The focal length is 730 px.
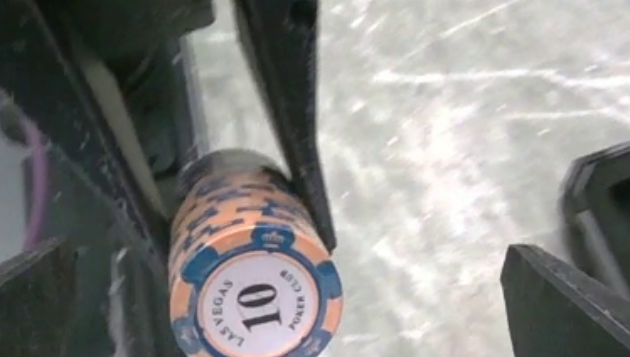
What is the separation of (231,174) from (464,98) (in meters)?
0.279

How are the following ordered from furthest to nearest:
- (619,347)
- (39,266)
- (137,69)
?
(137,69) > (39,266) > (619,347)

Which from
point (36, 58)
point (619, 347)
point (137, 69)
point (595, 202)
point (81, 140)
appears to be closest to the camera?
point (619, 347)

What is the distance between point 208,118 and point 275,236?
0.340 meters

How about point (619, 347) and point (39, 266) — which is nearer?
point (619, 347)

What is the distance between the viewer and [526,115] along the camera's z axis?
0.436 metres

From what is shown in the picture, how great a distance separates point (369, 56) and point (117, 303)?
0.739 feet

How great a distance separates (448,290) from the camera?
40.8cm

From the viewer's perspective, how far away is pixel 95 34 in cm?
20.5

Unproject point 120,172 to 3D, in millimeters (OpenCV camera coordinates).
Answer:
(-50, -2, 187)

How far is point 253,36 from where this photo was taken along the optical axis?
177mm

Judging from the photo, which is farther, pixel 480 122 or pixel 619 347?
pixel 480 122

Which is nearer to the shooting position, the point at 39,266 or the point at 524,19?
the point at 39,266

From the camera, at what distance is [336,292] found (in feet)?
0.567

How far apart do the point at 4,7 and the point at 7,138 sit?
16.19 inches

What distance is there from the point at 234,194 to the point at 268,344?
3.8 cm

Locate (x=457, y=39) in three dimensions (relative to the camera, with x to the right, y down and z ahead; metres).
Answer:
(0.091, -0.089, 0.468)

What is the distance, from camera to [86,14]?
0.629 ft

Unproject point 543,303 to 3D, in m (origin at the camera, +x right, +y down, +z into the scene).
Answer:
(0.039, 0.021, 0.124)

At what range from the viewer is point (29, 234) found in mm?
491

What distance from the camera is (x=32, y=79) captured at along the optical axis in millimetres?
163

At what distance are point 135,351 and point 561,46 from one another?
1.043ft

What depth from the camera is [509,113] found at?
43.9 cm
